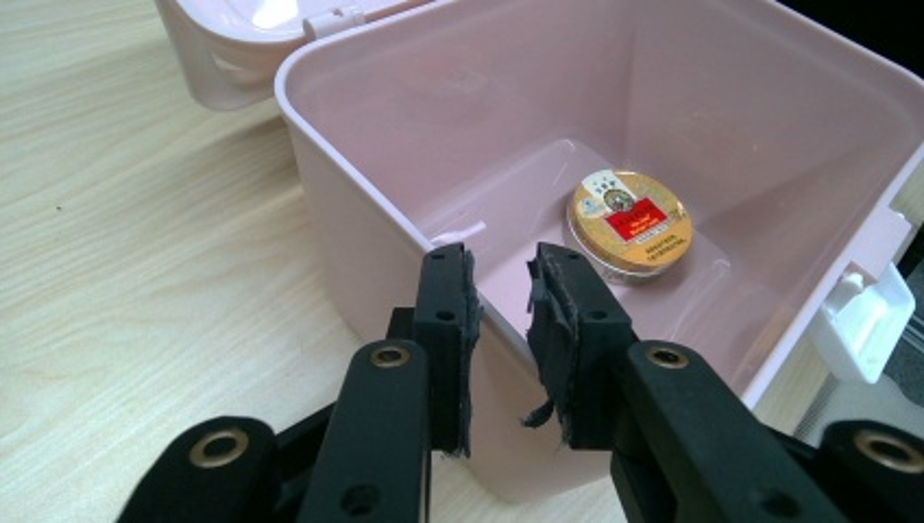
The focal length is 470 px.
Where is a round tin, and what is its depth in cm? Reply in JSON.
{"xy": [630, 225], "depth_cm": 25.9}
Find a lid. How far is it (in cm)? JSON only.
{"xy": [236, 38], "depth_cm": 18.6}
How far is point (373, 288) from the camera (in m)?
0.179
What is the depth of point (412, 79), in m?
0.205
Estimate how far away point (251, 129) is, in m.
0.300
